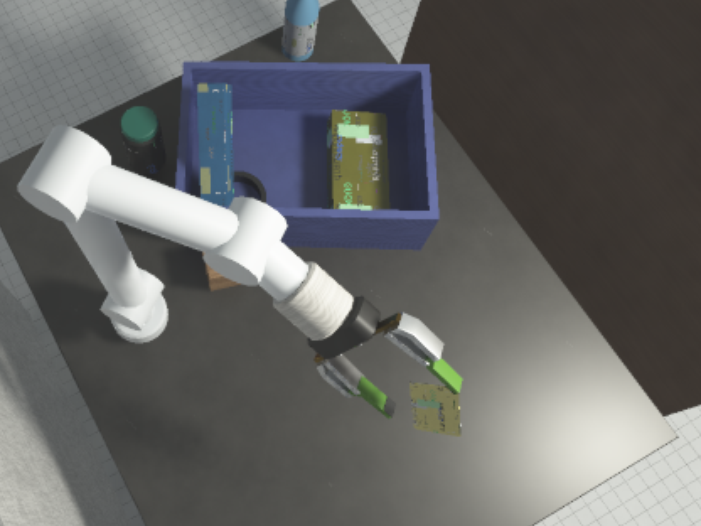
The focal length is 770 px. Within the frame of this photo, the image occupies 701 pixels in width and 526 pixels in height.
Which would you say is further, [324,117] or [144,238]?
[324,117]

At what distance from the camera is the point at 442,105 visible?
5.731 feet

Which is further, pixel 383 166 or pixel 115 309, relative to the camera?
pixel 383 166

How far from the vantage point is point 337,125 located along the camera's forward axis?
4.125ft

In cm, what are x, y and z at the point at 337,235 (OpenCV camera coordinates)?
(-2.0, -4.3, 119.0)

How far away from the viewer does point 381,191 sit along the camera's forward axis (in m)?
1.234

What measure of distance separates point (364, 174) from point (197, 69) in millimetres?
308

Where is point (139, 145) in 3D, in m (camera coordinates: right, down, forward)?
(-0.319, -0.180, 1.146)

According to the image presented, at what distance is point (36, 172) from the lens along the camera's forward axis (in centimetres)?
69.2

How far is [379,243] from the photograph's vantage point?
122.7 cm

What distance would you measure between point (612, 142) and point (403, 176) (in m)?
0.338

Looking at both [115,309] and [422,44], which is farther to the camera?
[422,44]

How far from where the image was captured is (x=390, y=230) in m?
1.178

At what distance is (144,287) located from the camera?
1.028 m

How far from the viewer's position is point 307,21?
1.255 metres

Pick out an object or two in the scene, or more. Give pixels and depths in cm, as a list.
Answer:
- bottle (300, 21): 125.1 cm
- card (435, 408): 91.9 cm
- box (358, 161): 124.3 cm

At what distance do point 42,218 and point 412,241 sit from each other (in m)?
0.588

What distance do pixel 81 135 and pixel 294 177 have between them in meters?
0.585
